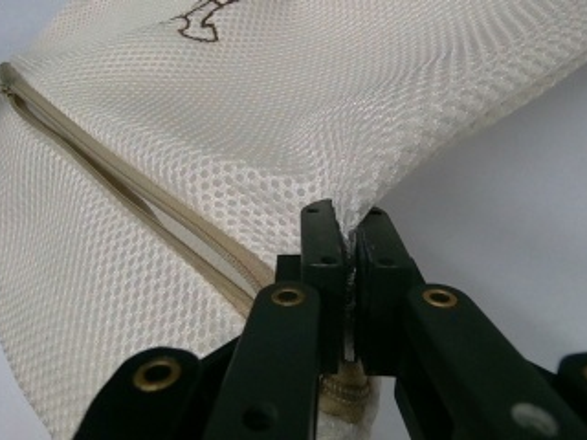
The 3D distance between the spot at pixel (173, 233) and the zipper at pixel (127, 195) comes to 36 millimeters.
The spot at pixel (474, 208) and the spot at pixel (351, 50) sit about 102 millimeters from each other.
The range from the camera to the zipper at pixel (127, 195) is 169 millimeters.
